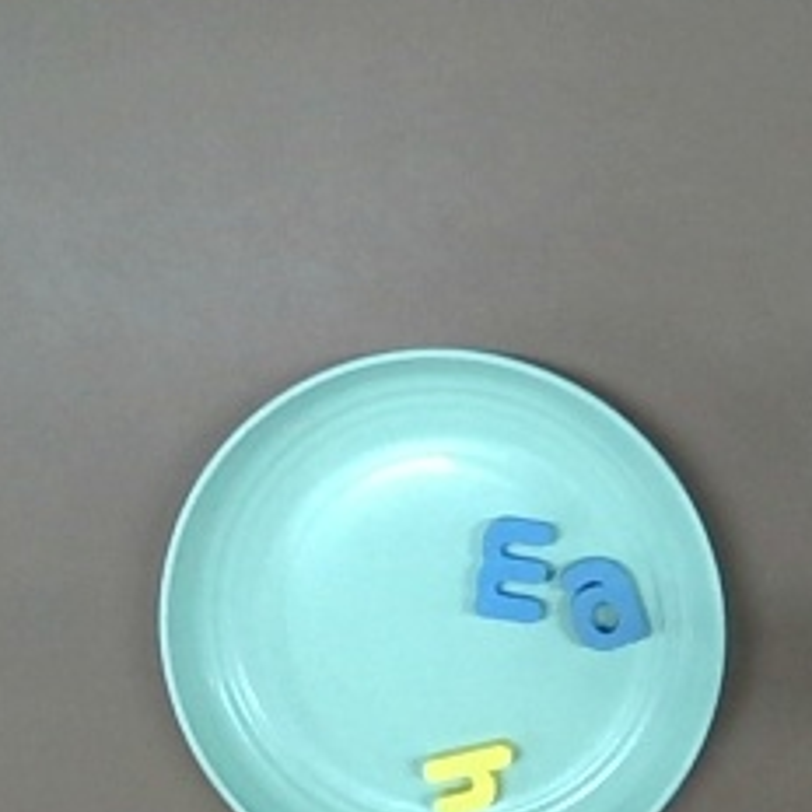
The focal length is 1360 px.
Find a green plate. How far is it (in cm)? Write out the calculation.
Position in the image: (362, 631)
Endpoints: (162, 628), (722, 628)
Apparent size = 722 − 162 = 560 px
Physical size ≈ 19.9 cm
Depth = focal length × physical size ÷ apparent size = 1360 × 19.9 ÷ 560 = 48.3 cm
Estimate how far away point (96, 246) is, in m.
0.498
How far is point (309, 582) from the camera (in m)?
0.502
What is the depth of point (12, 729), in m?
0.531
